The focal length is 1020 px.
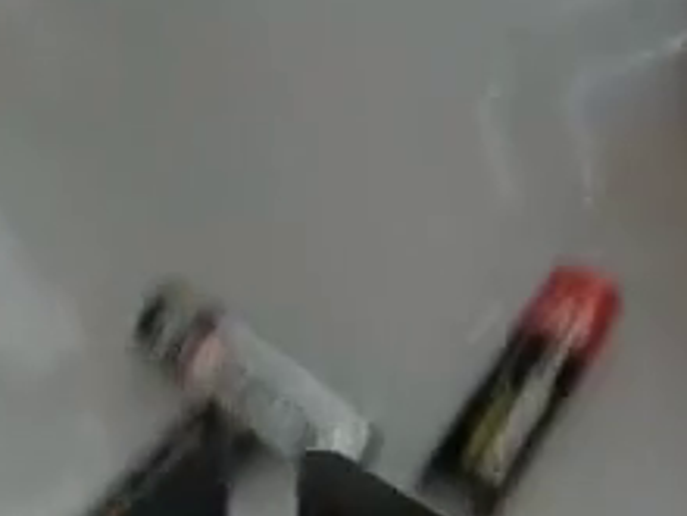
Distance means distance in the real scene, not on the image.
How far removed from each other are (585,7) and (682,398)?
9.3 cm

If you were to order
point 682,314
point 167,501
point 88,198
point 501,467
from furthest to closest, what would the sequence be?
point 88,198, point 682,314, point 501,467, point 167,501

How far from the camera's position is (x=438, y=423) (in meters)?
0.185

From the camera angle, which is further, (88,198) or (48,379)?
(88,198)

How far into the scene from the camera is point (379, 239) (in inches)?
8.14

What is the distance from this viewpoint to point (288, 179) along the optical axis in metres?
0.216

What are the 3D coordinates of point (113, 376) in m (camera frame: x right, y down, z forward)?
(-0.045, 0.023, 0.192)

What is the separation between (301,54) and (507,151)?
52mm

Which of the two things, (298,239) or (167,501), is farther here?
(298,239)

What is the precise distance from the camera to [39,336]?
0.650ft

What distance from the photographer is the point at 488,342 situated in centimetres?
19.4

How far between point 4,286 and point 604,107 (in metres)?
0.129

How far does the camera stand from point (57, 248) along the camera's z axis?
20.9 centimetres

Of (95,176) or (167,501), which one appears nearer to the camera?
(167,501)

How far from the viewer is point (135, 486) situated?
170 mm

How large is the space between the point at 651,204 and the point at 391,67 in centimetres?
6.2

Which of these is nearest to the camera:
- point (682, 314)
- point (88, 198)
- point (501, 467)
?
point (501, 467)

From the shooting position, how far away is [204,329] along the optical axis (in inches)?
7.20

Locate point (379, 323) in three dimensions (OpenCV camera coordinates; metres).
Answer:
(0.006, 0.013, 0.197)

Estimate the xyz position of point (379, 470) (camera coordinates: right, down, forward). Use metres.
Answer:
(0.006, 0.038, 0.181)

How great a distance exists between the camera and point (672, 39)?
0.230 m

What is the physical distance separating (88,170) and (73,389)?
53mm

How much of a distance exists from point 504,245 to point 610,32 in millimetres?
59
